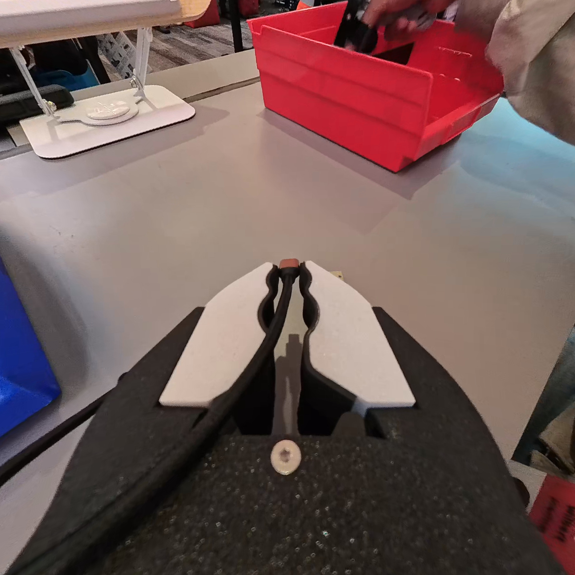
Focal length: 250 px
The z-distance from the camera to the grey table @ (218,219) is 264 mm.
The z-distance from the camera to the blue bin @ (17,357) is 144 mm.
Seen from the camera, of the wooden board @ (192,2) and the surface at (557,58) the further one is the wooden board @ (192,2).
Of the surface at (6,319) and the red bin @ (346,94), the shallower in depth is the surface at (6,319).
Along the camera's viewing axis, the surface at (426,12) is 312 mm out.
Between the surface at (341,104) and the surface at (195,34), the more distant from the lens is the surface at (195,34).
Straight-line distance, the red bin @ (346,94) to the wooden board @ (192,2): 229 mm.
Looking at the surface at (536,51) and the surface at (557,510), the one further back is the surface at (536,51).
